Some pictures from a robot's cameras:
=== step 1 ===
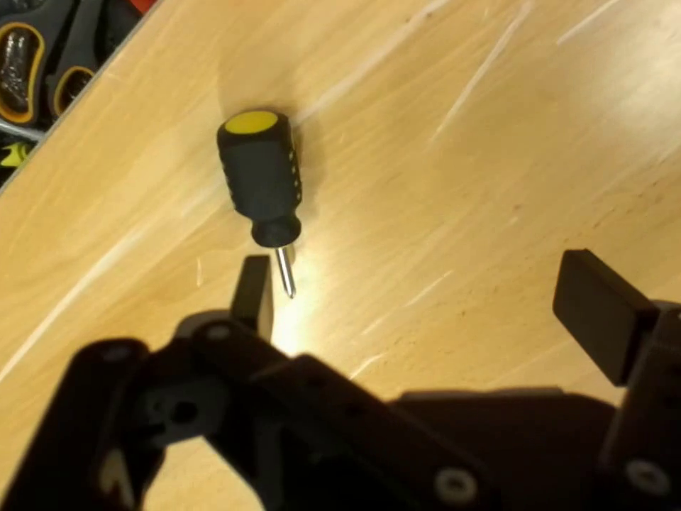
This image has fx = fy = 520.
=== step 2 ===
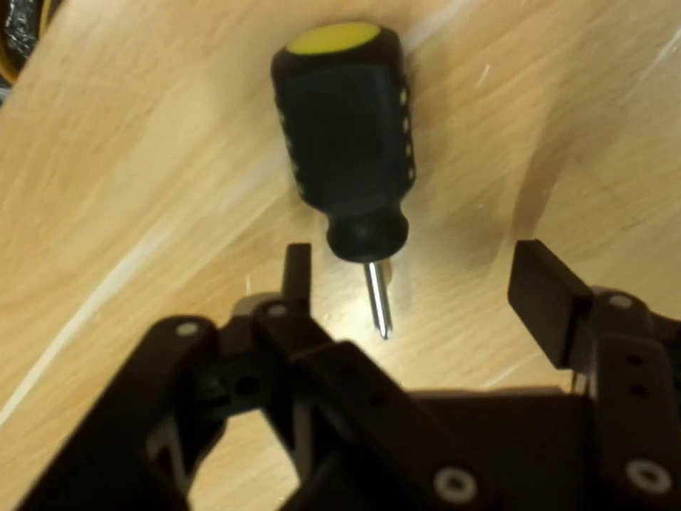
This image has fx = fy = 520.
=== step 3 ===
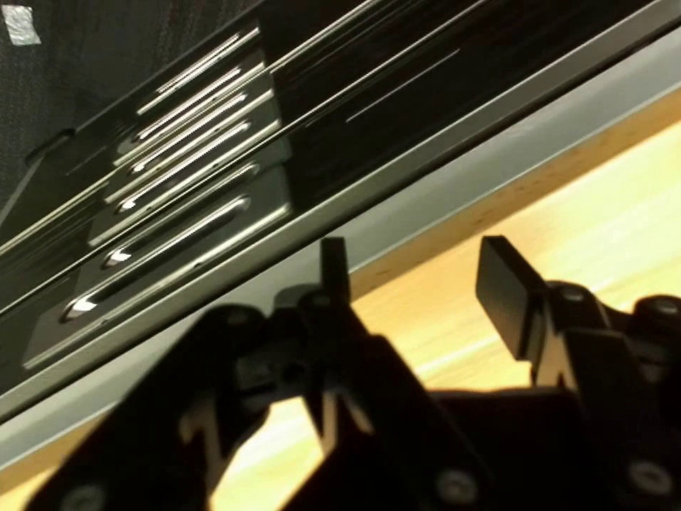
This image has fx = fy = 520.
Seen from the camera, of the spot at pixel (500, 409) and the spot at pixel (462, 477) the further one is the spot at pixel (500, 409).
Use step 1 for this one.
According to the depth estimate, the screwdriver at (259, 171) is 25.1 centimeters from the camera.
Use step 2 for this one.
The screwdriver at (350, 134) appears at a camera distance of 15.6 centimeters.
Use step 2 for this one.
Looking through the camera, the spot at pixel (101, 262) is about 22.6 centimeters away.
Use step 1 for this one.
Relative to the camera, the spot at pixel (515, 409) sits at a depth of 9.0 centimeters.
